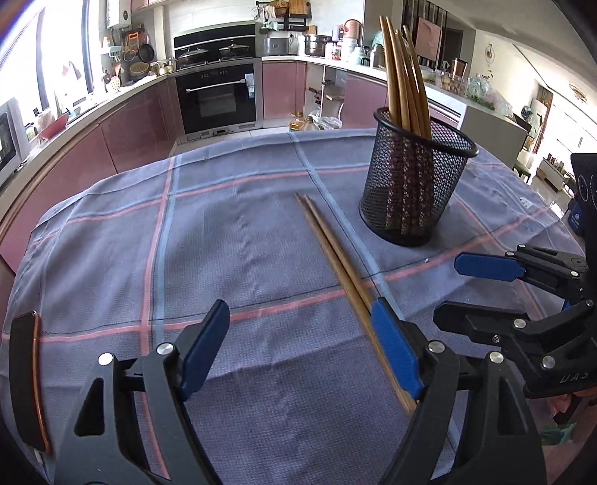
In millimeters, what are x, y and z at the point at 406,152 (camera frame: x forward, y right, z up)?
(137, 73, 60)

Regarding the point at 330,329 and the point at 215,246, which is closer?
the point at 330,329

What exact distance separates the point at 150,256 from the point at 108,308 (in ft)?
0.20

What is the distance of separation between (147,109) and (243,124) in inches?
42.93

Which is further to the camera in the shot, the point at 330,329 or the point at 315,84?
the point at 315,84

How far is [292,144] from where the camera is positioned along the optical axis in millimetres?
288

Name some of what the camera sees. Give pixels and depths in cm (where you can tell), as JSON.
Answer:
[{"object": "black mesh cup", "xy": [414, 187]}, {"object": "built-in oven", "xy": [218, 97], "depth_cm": 178.2}, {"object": "dark phone", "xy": [26, 377]}, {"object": "cloth", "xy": [231, 231], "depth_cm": 18.9}]

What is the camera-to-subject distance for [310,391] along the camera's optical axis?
0.11m

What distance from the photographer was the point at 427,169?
13.5 cm

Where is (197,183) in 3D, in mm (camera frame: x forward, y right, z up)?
(235, -116, 65)

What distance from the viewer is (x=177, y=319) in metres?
0.13

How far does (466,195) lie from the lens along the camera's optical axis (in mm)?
245

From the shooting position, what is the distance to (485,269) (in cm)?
13.1

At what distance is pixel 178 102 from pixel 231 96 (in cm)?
52.2

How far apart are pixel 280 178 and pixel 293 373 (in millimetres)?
193

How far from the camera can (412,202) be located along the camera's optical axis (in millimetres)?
160

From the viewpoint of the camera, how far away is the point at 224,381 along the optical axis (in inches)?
4.30

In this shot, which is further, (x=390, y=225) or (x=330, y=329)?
(x=390, y=225)
